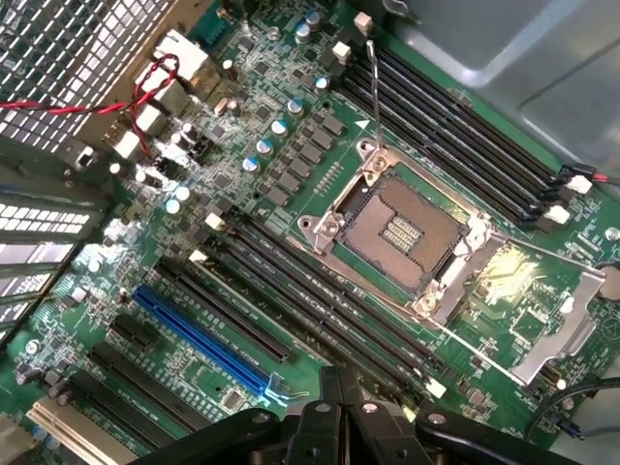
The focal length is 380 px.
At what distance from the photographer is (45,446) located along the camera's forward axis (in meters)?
0.22

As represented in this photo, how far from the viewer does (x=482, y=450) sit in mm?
86

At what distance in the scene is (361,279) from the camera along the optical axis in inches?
8.70

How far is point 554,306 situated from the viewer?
222mm

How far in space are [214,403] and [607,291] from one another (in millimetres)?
236

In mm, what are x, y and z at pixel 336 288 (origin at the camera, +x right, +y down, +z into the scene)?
(16, 29, 217)

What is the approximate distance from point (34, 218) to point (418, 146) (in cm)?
19.8

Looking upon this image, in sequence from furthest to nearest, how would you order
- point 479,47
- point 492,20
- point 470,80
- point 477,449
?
point 470,80, point 479,47, point 492,20, point 477,449

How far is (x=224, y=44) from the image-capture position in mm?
225

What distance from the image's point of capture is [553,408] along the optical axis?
21.8cm

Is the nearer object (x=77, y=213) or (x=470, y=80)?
(x=77, y=213)

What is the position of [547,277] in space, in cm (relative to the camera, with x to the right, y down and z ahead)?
(14.0, 2.4, 22.2)

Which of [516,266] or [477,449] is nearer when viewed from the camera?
[477,449]

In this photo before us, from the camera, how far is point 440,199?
8.78 inches

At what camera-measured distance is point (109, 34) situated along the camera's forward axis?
6.58 inches

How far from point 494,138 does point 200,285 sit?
189 mm

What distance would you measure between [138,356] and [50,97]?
143 millimetres

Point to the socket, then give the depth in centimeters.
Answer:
(406, 233), 22.2 centimeters
